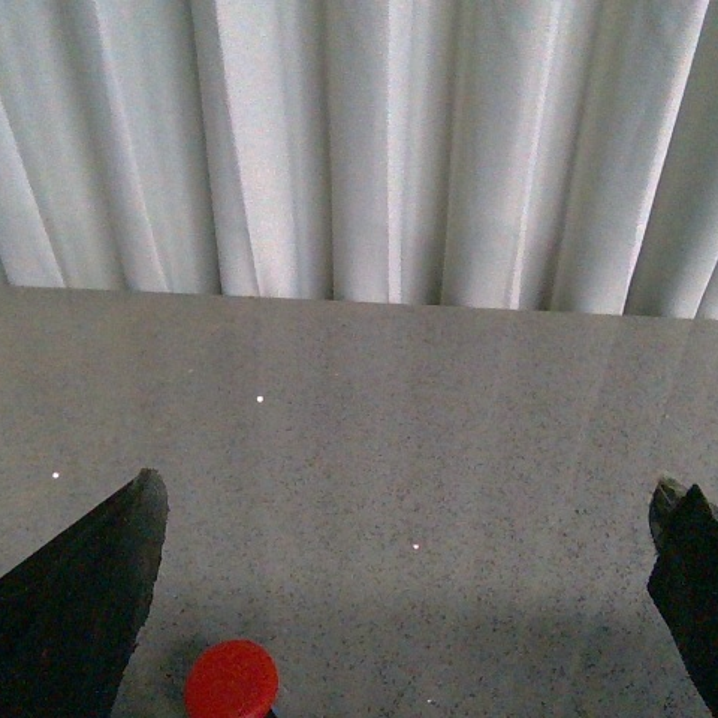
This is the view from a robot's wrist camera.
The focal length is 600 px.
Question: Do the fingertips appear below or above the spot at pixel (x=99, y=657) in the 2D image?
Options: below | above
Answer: above

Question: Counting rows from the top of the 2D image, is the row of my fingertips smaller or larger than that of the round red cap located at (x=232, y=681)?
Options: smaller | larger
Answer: smaller

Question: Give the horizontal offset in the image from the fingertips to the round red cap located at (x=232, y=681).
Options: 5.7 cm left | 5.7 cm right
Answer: 5.7 cm left

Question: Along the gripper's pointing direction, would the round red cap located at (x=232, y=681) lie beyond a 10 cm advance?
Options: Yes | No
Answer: No

